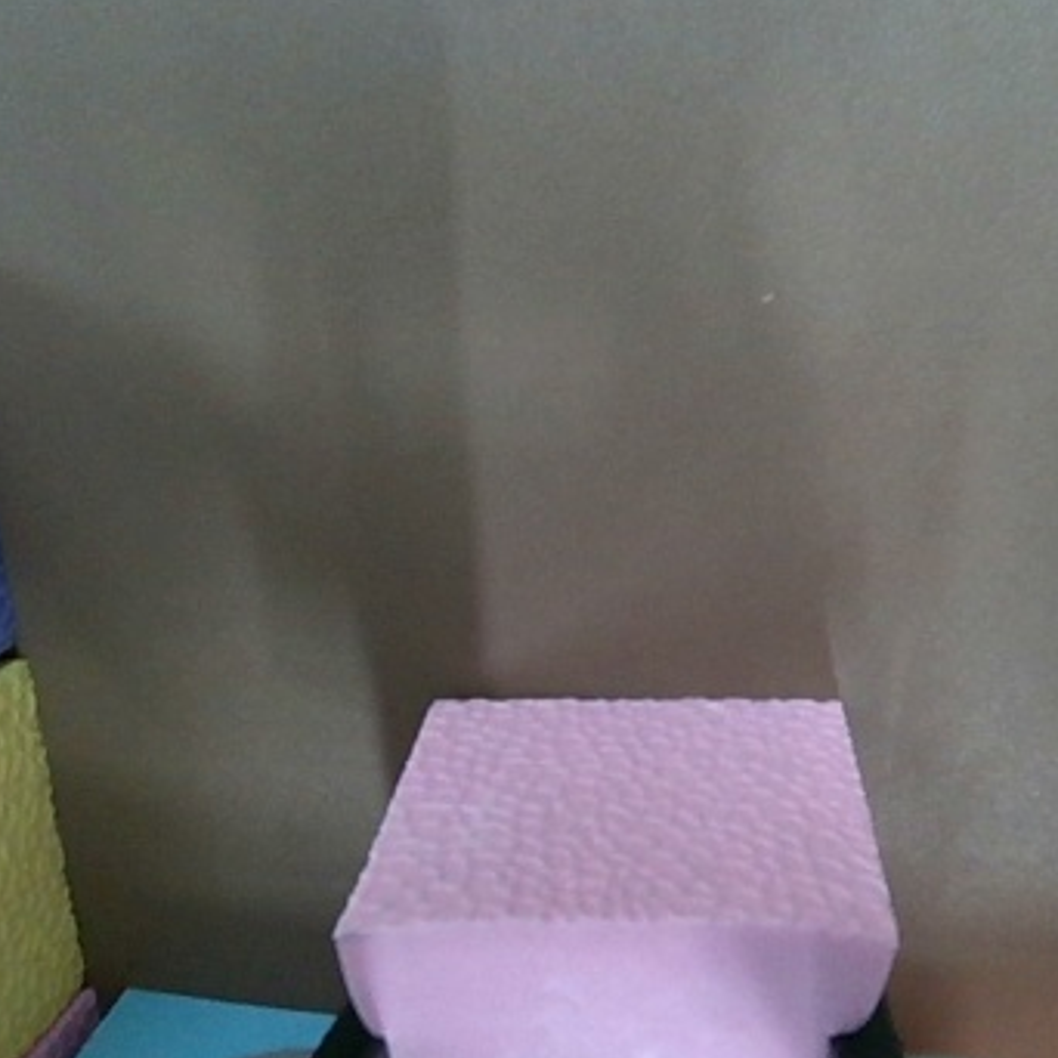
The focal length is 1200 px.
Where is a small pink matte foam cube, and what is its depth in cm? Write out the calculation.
Location: (614, 932)
Endpoints: (360, 1008), (870, 1008)
Size in pixels = 870 − 360 = 510 px
Actual size ≈ 5.8 cm
Distance from the camera = focal length × actual size ÷ size in pixels = 1200 × 5.8 ÷ 510 = 13.6 cm
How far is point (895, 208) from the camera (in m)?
0.154
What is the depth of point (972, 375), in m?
0.160
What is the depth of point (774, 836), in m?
0.152
